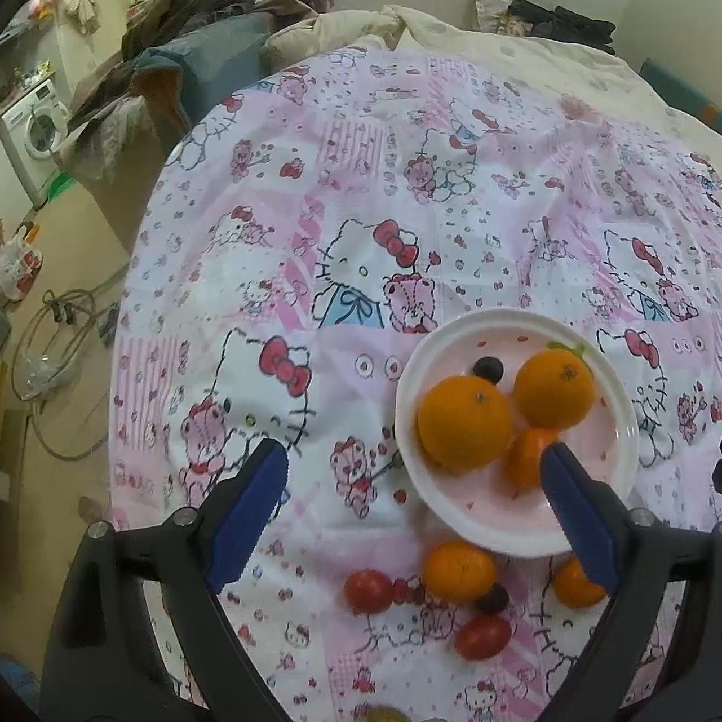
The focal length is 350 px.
Question: Which object has the greater depth, the red tomato at column 368, row 588 or the pink plate at column 474, row 504?
Answer: pink plate

Question: I'm wondering whether the orange at column 465, row 422 is less wide than 0.04 m. Reply YES or NO.
Answer: NO

